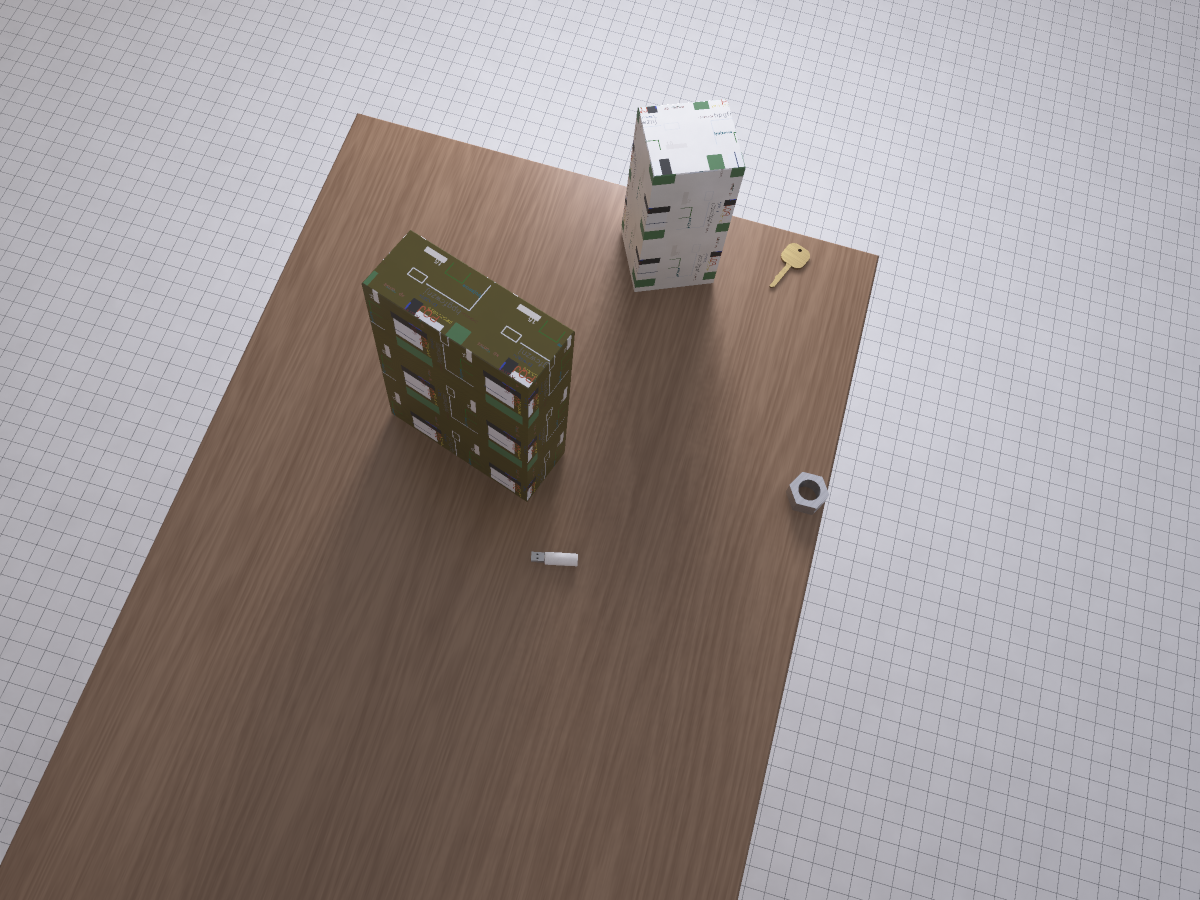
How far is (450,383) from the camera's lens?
92.5cm

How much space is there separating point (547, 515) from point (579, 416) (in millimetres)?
103

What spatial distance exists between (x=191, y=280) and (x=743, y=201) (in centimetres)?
94.4

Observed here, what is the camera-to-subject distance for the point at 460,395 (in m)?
0.933

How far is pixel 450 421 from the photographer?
996mm

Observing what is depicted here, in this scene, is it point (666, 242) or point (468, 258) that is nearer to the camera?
point (666, 242)

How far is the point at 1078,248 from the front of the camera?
6.703 feet

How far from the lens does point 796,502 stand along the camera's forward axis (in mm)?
1045

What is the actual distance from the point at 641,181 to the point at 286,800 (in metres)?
0.602

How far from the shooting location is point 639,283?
1130 mm

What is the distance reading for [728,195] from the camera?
1.019 meters

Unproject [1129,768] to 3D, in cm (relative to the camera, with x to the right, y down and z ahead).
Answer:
(76.4, 45.9, 167.7)

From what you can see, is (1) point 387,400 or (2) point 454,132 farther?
(2) point 454,132

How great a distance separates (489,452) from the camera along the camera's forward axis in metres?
1.000

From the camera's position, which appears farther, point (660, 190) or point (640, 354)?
point (640, 354)

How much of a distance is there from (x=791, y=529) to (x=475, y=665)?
1.009 feet

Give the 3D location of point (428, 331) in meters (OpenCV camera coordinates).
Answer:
(-0.128, -0.088, 0.866)
